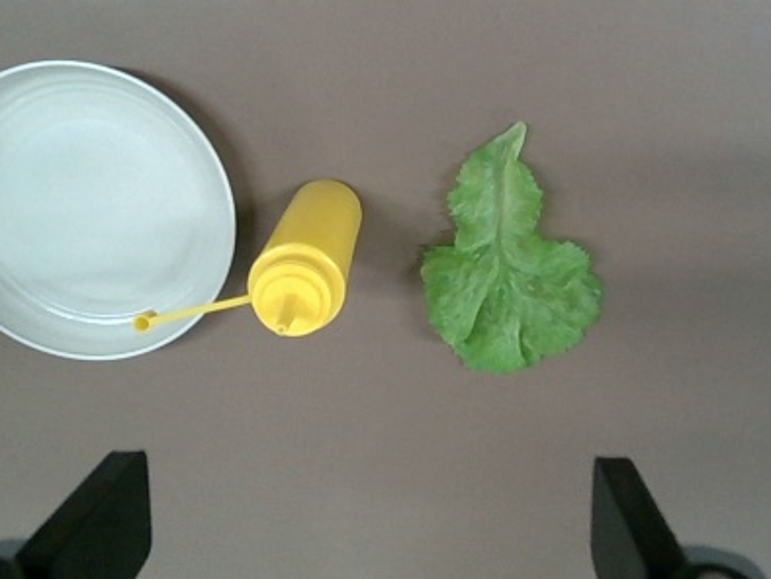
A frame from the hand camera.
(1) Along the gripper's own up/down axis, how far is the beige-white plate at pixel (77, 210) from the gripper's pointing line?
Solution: 0.013 m up
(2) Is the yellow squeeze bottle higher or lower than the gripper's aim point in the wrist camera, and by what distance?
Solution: 0.007 m up
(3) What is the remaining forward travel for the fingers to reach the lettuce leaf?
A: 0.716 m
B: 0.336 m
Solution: B
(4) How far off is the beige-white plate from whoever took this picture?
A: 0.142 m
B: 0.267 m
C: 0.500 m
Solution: C
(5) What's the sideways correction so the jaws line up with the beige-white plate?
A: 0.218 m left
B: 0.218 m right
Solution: A
